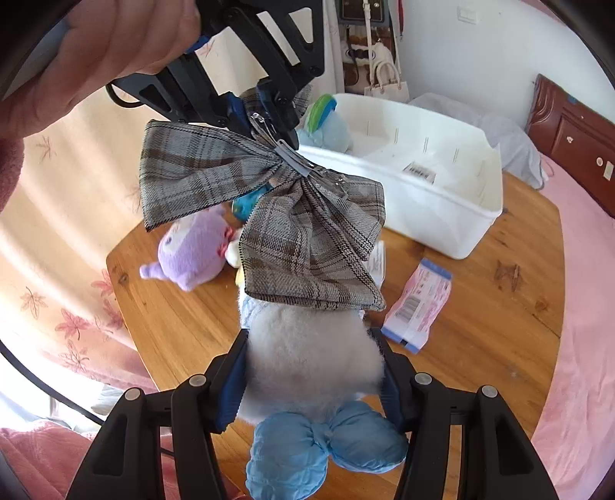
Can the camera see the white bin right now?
Yep
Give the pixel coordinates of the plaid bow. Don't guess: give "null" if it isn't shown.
(264, 208)
